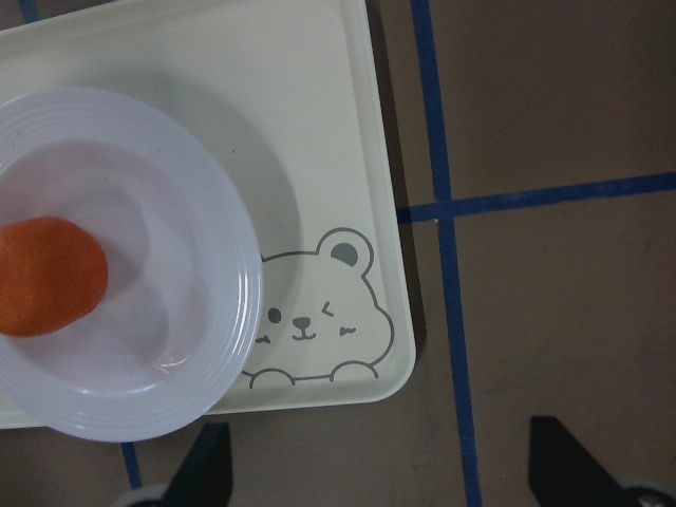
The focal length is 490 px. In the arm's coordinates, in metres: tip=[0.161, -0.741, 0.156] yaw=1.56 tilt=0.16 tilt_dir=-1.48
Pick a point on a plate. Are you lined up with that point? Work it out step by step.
Plate: at (179, 316)
Spot straight below the gripper: (398, 320)
Gap right in the image ≈ -0.147 m
Gap up in the image ≈ 0.000 m
Image right, in the arm's axes = (cos(yaw), sin(yaw)) = (cos(1.56), sin(1.56)) = (0.011, 1.000)
Image up, in the arm's axes = (-sin(yaw), cos(yaw)) = (-1.000, 0.011)
Move = gap right × image right + gap up × image up = -0.147 × (0.011, 1.000) + 0.000 × (-1.000, 0.011) = (-0.002, -0.147) m
Target = tip + move = (0.161, -0.741) + (-0.002, -0.147) = (0.159, -0.888) m
Distance to move = √((-0.002)² + (-0.147)²) = 0.147 m
Lined up (within 0.02 m)? 0.147 ≥ 0.02, so no
